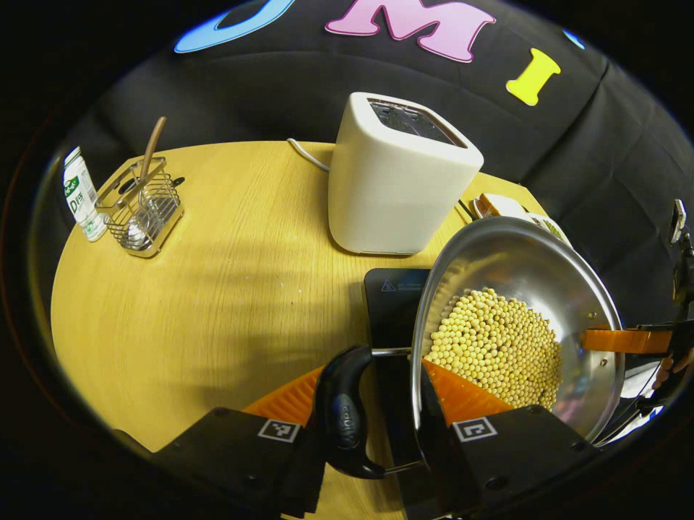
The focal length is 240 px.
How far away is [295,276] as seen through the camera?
253 millimetres

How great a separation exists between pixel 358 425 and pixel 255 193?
0.344 metres

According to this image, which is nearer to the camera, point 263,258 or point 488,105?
point 263,258

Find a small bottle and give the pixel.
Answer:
(79, 194)

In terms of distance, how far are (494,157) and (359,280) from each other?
2.402 feet

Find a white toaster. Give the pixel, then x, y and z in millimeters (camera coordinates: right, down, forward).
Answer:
[399,172], at (40, -81, 175)

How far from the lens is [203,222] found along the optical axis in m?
0.272

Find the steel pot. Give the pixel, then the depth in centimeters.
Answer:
(529, 274), 19.5 centimeters

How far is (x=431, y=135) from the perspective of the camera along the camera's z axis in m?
0.205

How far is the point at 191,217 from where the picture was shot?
27.4 centimetres

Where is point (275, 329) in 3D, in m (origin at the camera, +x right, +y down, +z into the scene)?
(-0.072, 0.076, 0.212)

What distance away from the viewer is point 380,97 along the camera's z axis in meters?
0.251

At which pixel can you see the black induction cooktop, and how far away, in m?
[392,304], 0.191 m

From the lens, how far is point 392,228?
9.26 inches

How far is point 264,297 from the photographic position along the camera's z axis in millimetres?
231

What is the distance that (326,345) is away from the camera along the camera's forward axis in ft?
0.694

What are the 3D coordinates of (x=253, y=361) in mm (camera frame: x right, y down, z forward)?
(-92, 105, 188)

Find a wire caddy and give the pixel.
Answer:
(142, 209)

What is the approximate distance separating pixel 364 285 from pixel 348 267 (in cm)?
7.4

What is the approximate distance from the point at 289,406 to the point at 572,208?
1158 millimetres

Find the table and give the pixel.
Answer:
(204, 289)

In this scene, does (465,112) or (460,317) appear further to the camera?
(465,112)

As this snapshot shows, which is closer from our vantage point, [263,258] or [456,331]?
[456,331]
